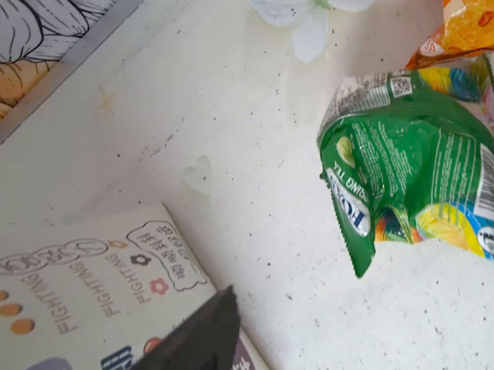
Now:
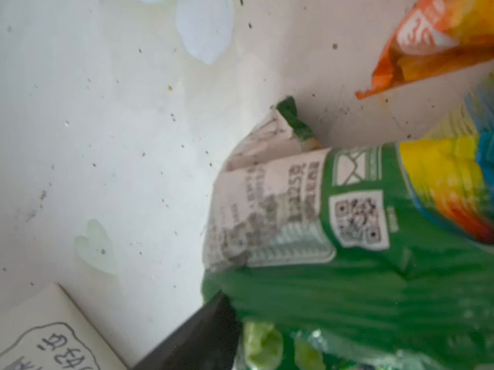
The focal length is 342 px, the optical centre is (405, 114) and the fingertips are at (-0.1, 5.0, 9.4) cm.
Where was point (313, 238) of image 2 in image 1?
[382, 93]
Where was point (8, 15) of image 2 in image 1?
[180, 23]
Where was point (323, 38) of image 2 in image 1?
[376, 55]
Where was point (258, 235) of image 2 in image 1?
[359, 96]
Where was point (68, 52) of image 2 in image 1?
[216, 48]
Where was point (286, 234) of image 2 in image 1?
[371, 93]
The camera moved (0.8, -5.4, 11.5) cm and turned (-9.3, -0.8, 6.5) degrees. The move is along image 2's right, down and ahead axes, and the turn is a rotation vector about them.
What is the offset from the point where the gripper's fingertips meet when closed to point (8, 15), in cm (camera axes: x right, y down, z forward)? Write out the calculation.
Same point in image 1: (180, 23)
Lens distortion: small
Corrected for the turn = (180, 23) rotated by (9.3, 0.8, -6.5) degrees = (163, -11)
Disparity in x = 163 - 8 = 155 px
Pixels from centre = 163 - 405 = -242 px
Depth = (focal length · move right - pixels from centre · move ahead) / disparity = (342 · 0.8 - (-242) · 11.5) / 155 = (273.6 - (-2783)) / 155 = 3056.6 / 155 = 19.7 cm
Right of the camera ≈ -22.9 cm
Down from the camera ≈ -5.5 cm
Offset = (right, down, depth) - fingertips = (-22.9, -5.5, 19.7) - (-0.1, 5.0, 9.4) = (-22.8, -10.5, 10.3) cm
Between the fingers? no
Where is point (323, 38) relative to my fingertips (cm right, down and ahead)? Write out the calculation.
Same point in image 1: (376, 55)
Lens distortion: small
Corrected for the turn = (376, 55) rotated by (9.3, 0.8, -6.5) degrees = (370, 0)
Disparity in x = 370 - 323 = 47 px
Pixels from centre = 370 - 405 = -35 px
Depth = (focal length · move right - pixels from centre · move ahead) / disparity = (342 · 0.8 - (-35) · 11.5) / 47 = (273.6 - (-402.5)) / 47 = 676.1 / 47 = 14.4 cm
Right of the camera ≈ -3.4 cm
Down from the camera ≈ -3.0 cm
Offset = (right, down, depth) - fingertips = (-3.4, -3.0, 14.4) - (-0.1, 5.0, 9.4) = (-3.3, -8.0, 5.0) cm
Between the fingers? no
